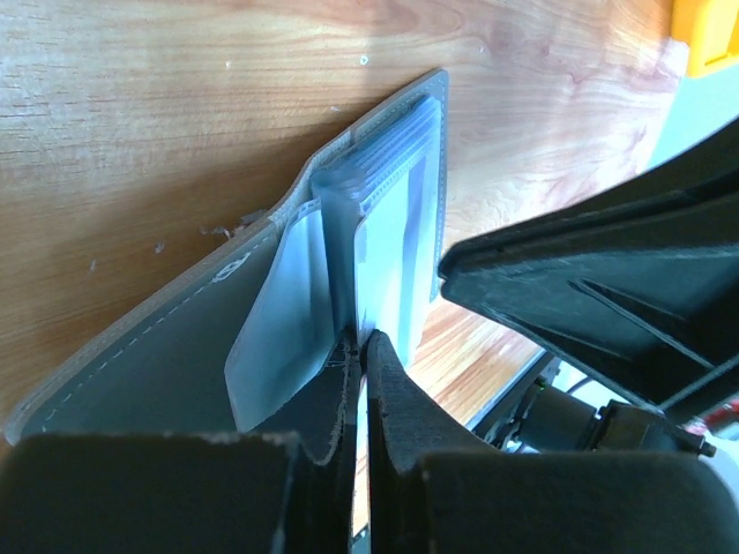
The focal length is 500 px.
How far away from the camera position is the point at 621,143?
0.429 metres

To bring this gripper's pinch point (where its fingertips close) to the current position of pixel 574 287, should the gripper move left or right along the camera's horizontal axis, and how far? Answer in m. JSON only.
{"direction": "right", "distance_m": 0.061}

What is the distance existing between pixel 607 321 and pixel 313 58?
0.373 feet

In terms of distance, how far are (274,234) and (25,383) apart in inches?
2.33

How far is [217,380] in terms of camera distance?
0.392 ft

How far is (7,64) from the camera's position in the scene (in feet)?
0.252

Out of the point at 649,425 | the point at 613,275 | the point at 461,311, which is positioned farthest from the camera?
the point at 649,425

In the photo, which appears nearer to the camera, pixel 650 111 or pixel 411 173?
pixel 411 173

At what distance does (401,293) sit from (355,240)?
0.042m

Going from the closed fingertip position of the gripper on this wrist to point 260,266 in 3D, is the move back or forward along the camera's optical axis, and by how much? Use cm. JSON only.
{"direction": "back", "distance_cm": 3.2}

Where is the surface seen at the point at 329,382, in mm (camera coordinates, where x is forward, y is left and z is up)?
(101, 8, -21)

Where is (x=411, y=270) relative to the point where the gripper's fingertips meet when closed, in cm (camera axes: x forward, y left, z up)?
(1.1, -1.6, 2.1)

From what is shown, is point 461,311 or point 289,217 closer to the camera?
point 289,217

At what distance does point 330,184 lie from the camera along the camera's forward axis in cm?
11.9

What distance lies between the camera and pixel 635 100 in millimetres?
409

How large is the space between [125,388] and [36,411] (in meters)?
0.017

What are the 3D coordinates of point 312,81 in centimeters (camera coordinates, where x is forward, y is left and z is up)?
(12.7, 1.5, 5.0)

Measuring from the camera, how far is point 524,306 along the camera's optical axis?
0.150m

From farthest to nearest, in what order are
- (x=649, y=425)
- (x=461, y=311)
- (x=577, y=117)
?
(x=649, y=425), (x=577, y=117), (x=461, y=311)

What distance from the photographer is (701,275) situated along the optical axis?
0.458 feet

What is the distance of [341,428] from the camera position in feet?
0.258

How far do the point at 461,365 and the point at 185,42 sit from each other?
10.18 inches

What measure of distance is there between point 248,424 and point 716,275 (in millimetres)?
135

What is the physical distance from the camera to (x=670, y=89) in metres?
0.509

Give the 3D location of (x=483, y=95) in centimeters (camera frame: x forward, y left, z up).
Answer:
(20.1, -4.6, 7.3)

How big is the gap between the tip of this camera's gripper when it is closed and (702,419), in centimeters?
10.8

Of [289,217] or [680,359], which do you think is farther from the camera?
[680,359]
